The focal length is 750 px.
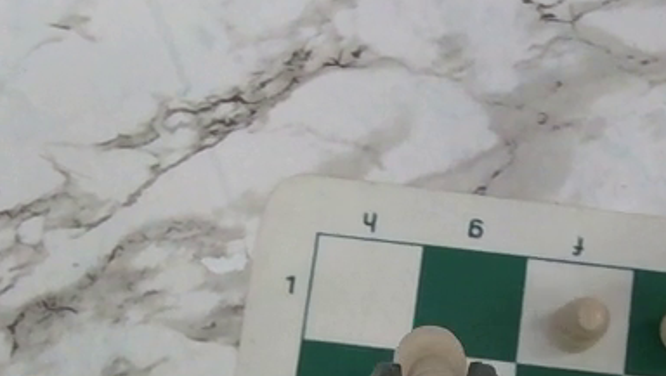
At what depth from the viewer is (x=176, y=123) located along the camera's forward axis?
0.29 meters

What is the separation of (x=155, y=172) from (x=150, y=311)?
50 mm

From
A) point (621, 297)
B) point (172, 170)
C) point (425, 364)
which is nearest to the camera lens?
point (425, 364)

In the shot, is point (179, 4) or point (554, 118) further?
point (179, 4)

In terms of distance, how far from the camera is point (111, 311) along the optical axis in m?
0.28

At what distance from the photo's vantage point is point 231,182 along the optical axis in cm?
28.3

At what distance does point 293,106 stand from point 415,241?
6.7 centimetres

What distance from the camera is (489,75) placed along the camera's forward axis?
27.7 centimetres

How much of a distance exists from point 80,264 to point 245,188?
0.06m

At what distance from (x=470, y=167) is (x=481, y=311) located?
52mm

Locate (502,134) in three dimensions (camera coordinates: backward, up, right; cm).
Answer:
(-27.0, 2.0, 6.1)

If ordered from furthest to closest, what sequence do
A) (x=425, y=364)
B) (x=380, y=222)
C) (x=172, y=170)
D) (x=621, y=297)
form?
1. (x=172, y=170)
2. (x=380, y=222)
3. (x=621, y=297)
4. (x=425, y=364)

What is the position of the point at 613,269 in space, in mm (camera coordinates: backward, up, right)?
(-249, -28, 97)

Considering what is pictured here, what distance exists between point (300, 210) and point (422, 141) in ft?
0.16

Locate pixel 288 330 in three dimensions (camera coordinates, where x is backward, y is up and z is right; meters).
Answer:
(-0.264, -0.049, -0.015)

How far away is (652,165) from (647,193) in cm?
1.1

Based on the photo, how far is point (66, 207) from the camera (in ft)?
0.96

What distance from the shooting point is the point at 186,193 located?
285 mm

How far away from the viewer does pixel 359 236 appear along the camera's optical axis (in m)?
0.27

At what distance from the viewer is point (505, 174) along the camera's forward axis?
0.27 m

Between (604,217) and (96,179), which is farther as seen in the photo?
(96,179)

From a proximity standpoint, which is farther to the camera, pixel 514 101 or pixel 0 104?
pixel 0 104

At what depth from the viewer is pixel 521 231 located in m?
0.26
